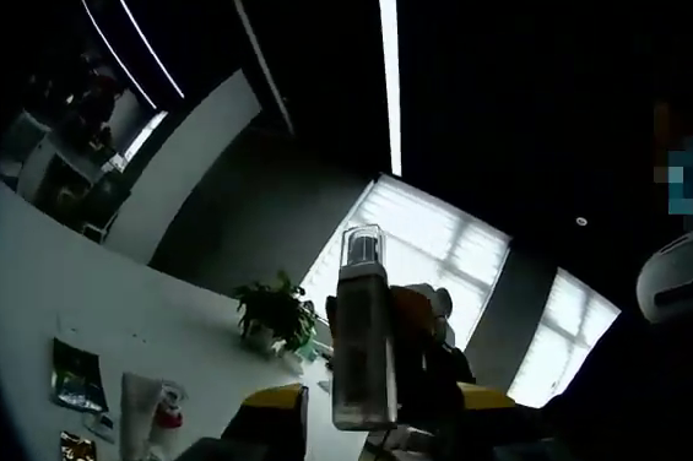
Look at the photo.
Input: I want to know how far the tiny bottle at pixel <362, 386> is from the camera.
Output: The tiny bottle at pixel <362, 386> appears at a camera distance of 11.1 centimetres.
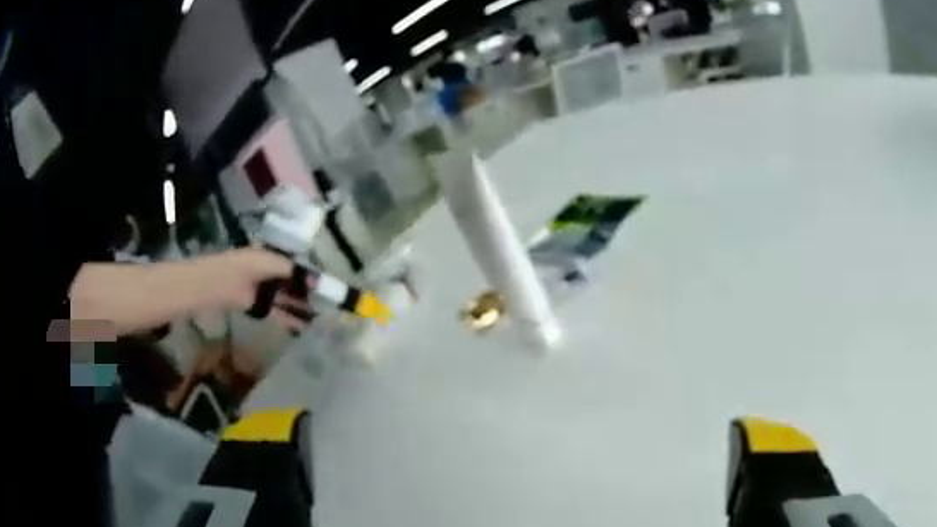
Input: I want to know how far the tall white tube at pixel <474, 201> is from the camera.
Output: The tall white tube at pixel <474, 201> appears at a camera distance of 25.3 centimetres.
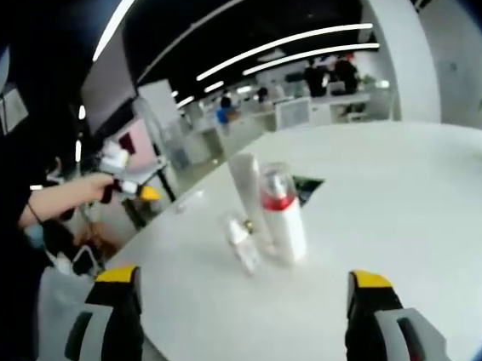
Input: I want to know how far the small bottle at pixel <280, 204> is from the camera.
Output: The small bottle at pixel <280, 204> appears at a camera distance of 21.6 centimetres.
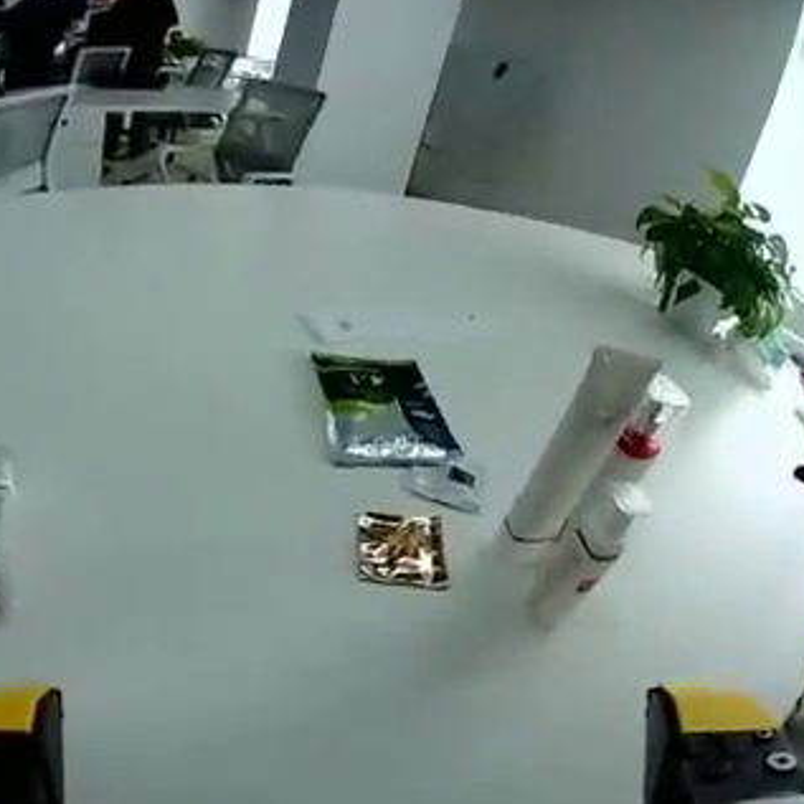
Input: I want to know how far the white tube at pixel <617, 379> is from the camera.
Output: The white tube at pixel <617, 379> appears at a camera distance of 28.3 centimetres.
